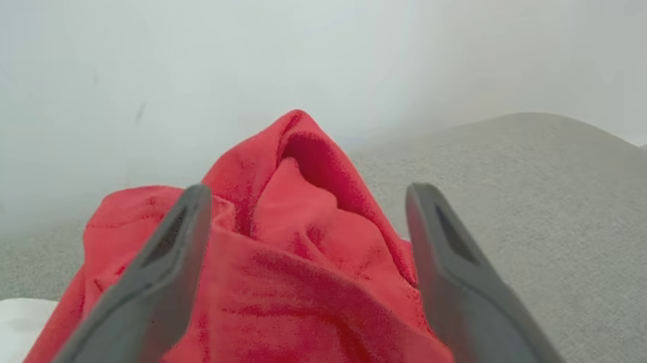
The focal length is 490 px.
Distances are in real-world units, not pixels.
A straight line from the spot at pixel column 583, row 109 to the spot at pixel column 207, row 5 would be 0.736 metres long.
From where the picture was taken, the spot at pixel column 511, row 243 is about 0.336 metres away.
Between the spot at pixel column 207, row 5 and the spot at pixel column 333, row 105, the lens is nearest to the spot at pixel column 207, row 5.
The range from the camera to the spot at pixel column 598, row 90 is 0.882 metres.
